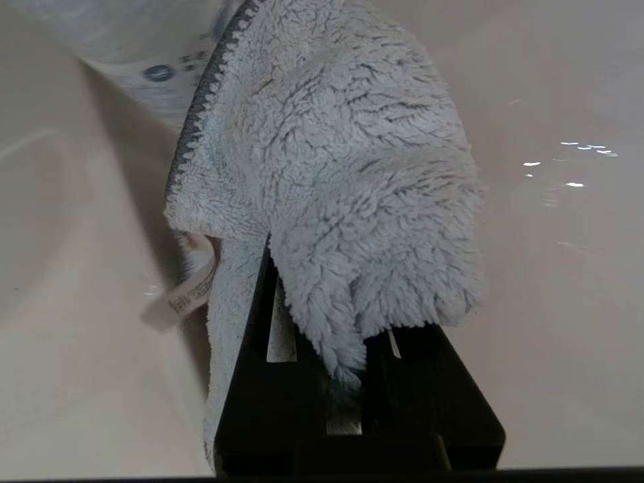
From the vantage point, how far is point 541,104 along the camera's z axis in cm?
20.1

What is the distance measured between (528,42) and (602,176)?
0.229ft

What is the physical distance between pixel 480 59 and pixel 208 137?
148 mm

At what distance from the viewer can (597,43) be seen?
7.91 inches

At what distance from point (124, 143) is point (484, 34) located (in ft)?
0.564

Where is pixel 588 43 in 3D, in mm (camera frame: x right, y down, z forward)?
(120, -90, 201)

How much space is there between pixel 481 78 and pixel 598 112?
0.052 meters

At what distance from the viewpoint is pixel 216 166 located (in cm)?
12.0

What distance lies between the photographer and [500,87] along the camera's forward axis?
20.4 cm

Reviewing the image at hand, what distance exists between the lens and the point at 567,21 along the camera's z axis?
0.665 feet

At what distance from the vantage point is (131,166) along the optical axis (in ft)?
0.588

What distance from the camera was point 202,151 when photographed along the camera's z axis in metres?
0.120

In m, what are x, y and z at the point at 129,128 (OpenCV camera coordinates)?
(-0.085, -0.049, 0.184)

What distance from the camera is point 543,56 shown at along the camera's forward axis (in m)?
0.203
